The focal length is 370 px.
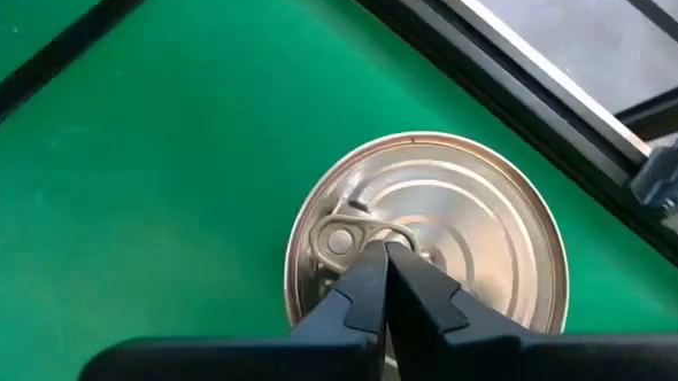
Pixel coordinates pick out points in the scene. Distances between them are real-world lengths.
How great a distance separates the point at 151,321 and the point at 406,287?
0.339ft

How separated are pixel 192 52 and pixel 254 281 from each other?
0.10 meters

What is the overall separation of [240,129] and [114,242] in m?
0.06

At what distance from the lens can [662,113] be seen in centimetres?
16.1

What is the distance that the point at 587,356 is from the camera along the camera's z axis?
0.03 m

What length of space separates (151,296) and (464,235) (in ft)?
0.37

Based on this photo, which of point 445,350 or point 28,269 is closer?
point 445,350

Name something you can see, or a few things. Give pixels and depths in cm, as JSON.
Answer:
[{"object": "pull-tab can", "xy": [484, 245], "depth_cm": 12.4}]

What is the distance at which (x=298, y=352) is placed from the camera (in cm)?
3.5

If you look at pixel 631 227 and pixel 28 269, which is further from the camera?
pixel 631 227

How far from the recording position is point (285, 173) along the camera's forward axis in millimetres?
150

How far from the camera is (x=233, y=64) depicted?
0.16m

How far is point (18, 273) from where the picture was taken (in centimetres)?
13.3

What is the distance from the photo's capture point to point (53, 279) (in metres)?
0.13

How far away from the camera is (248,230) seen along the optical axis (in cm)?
14.4

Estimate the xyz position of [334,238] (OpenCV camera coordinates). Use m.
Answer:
(-0.001, 0.015, 0.114)

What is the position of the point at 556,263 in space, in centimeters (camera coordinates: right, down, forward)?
(7.4, 2.5, 12.2)

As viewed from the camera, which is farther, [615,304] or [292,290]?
[615,304]
